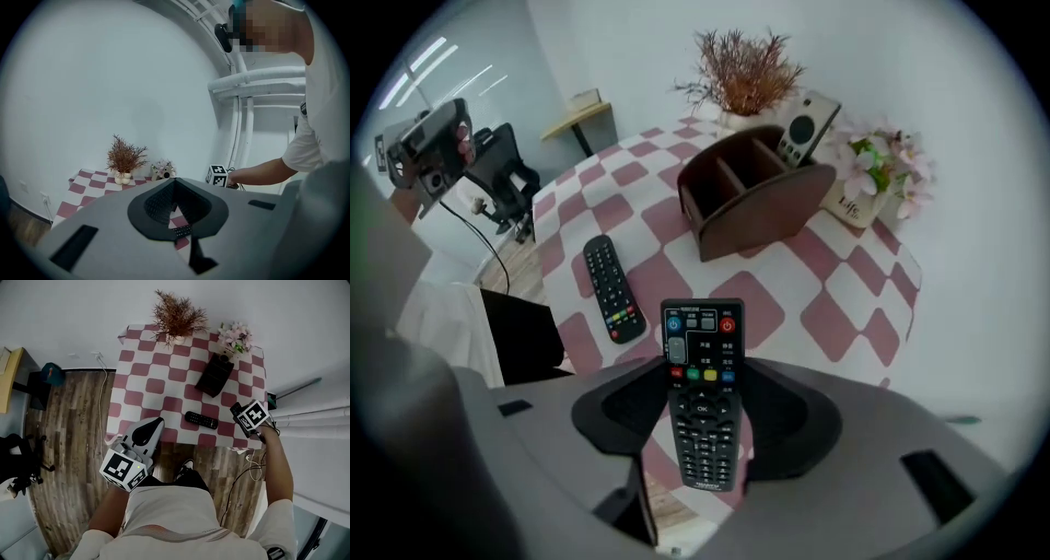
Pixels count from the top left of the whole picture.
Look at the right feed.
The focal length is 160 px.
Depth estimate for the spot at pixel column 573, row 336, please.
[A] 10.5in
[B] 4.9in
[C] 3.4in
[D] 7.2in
D
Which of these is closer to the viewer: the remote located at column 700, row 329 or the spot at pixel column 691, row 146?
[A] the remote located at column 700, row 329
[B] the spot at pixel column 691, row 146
A
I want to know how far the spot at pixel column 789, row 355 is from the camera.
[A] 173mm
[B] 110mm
A
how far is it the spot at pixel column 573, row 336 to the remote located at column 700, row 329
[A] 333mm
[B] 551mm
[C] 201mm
C
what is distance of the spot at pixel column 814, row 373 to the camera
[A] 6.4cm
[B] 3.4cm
A
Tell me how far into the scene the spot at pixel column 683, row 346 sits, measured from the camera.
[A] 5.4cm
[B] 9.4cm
B
